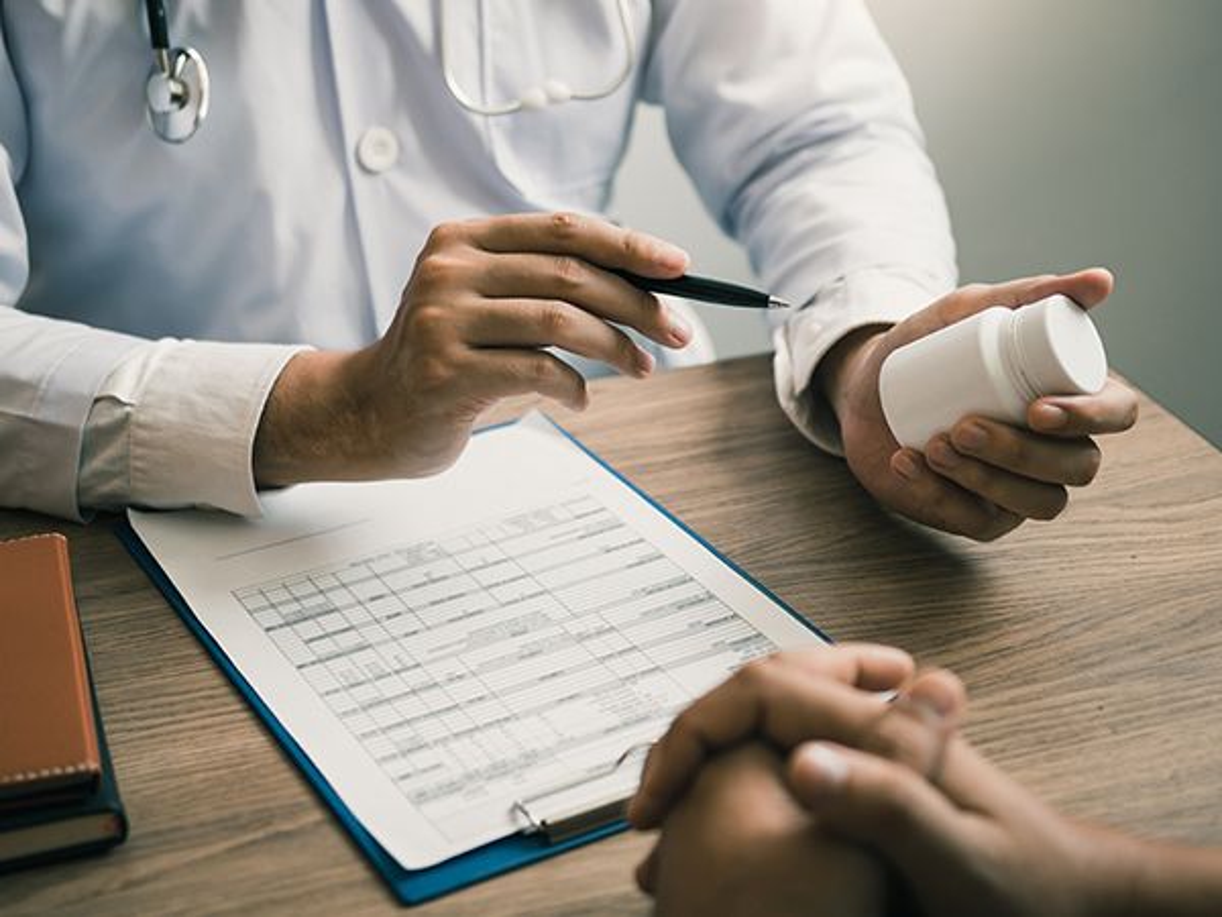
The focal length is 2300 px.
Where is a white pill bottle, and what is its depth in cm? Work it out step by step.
Location: (990, 367)
Opposite edges: (882, 402), (1098, 335)
Apparent size = √((1098 - 882)² + (402 - 335)²) = 226 px
Real size ≈ 9.1 cm
Distance = focal length · real size / apparent size = 2300 · 9.1 / 226 = 92.6 cm
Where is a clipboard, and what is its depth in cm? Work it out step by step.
Location: (536, 810)
Opposite edges: (121, 541), (829, 638)
Apparent size = √((829 - 121)² + (638 - 541)²) = 715 px
Real size ≈ 25.8 cm
Distance = focal length · real size / apparent size = 2300 · 25.8 / 715 = 83.0 cm
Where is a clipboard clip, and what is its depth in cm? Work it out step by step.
Location: (583, 814)
Opposite edges: (524, 832), (652, 746)
Apparent size = √((652 - 524)² + (832 - 746)²) = 154 px
Real size ≈ 5.6 cm
Distance = focal length · real size / apparent size = 2300 · 5.6 / 154 = 83.6 cm
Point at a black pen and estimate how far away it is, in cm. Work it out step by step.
Location: (705, 290)
Opposite edges: (612, 272), (791, 306)
Apparent size = √((791 - 612)² + (306 - 272)²) = 182 px
Real size ≈ 7.7 cm
Distance = focal length · real size / apparent size = 2300 · 7.7 / 182 = 97.3 cm
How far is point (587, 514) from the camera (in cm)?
101.9
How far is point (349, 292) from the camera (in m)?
1.217
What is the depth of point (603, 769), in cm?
85.9
